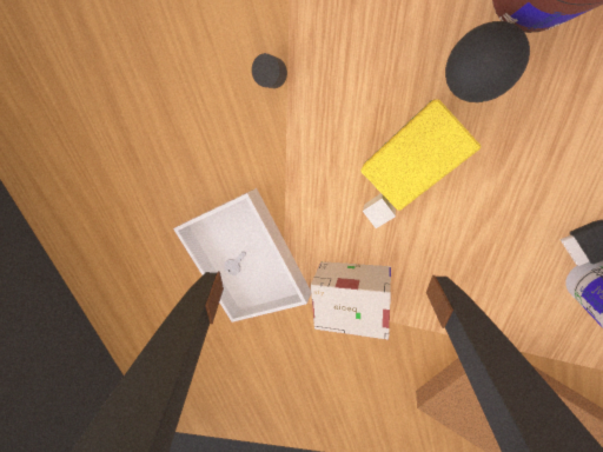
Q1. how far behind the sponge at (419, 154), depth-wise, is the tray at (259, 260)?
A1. 0.138 meters

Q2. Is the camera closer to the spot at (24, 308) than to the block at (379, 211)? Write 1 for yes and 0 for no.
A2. 0

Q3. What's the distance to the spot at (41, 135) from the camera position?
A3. 0.434 meters

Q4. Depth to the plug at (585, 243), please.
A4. 0.268 meters

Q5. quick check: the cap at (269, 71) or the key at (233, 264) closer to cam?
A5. The cap

